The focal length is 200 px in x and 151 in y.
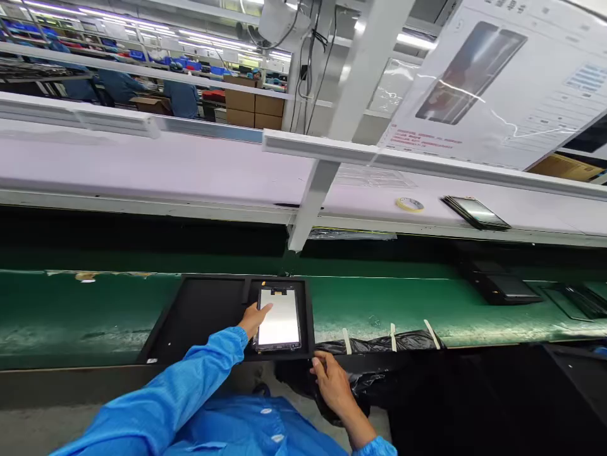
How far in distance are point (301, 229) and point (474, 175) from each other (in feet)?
1.219

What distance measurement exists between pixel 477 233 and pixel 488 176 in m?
0.398

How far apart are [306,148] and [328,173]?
9.4 centimetres

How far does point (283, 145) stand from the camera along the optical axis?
27.1 centimetres

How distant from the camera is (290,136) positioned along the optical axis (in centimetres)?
26.6

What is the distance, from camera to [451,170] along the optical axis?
32.1 centimetres

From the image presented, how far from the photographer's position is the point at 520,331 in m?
0.904

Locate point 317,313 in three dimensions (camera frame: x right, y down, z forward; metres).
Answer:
(0.054, 0.432, 0.767)

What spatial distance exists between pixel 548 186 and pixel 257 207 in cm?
57.8

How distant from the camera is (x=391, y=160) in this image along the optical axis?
29.8cm

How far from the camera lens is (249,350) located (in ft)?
1.661

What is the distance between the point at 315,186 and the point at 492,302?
3.965 feet

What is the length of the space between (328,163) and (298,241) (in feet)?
0.978

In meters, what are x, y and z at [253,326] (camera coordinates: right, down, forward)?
(-0.128, 0.329, 0.506)

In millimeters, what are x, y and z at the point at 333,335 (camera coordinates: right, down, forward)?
(107, 508, 718)

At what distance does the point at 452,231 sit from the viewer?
1.965ft

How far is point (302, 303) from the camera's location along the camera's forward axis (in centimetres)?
67.5

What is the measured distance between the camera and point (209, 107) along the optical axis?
5.557 meters
